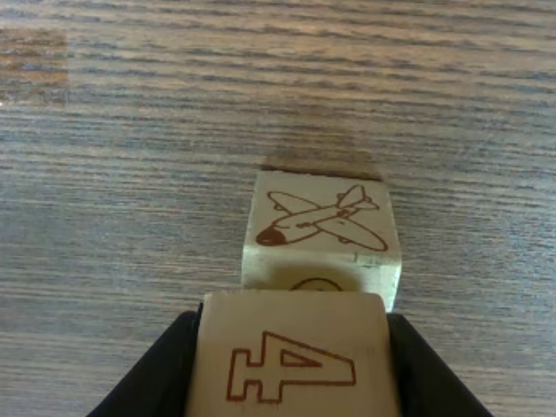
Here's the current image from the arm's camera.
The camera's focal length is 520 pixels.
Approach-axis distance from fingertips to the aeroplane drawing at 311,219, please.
About 0.02 m, forward only.
